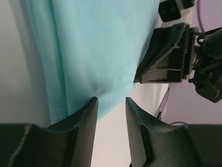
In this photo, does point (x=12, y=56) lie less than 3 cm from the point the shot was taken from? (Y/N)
N
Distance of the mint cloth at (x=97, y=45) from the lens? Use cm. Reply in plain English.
Looks like 13.4 cm.
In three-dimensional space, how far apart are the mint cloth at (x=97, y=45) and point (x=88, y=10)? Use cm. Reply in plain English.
Around 3.3 cm.
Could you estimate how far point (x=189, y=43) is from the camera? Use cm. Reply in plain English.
23.4 cm or so.
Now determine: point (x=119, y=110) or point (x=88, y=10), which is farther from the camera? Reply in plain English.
It would be point (x=119, y=110).
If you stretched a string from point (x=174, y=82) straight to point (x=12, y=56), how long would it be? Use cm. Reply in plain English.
It's about 24.1 cm.
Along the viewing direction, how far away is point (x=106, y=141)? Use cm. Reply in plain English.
That's 21.5 cm.
